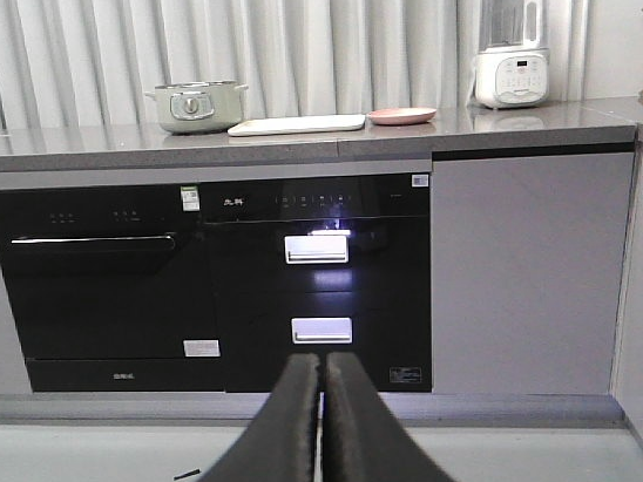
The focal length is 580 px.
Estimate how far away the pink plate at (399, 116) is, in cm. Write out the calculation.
Actual size ≈ 18.2 cm
Edge pixels: (369, 116), (433, 116)
Size in the image = 433 − 369 = 64 px
Distance from the camera = focal length × actual size ÷ size in the image = 580 × 18.2 ÷ 64 = 164.9 cm
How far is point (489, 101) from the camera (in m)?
1.778
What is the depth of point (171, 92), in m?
1.638
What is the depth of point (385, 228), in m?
1.483
